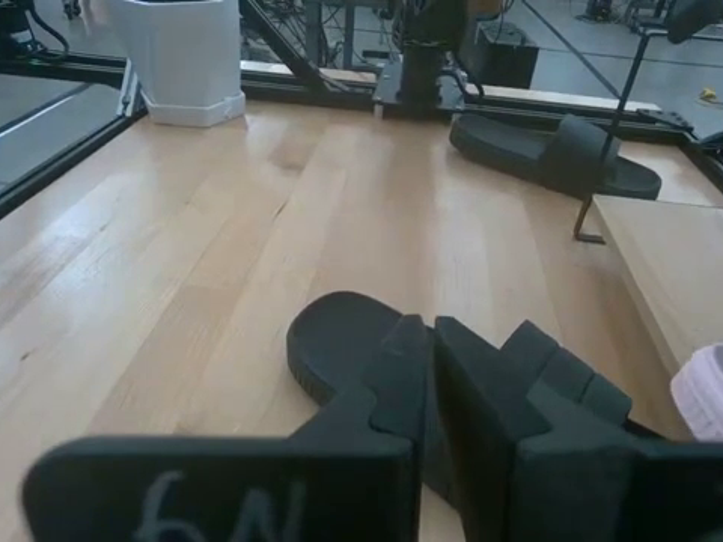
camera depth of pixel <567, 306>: 375mm
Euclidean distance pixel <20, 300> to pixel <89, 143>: 261mm
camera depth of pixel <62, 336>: 322mm
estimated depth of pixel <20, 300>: 348mm
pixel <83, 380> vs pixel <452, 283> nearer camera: pixel <83, 380>
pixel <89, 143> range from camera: 545mm
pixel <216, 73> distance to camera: 586mm
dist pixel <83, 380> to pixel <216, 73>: 417mm
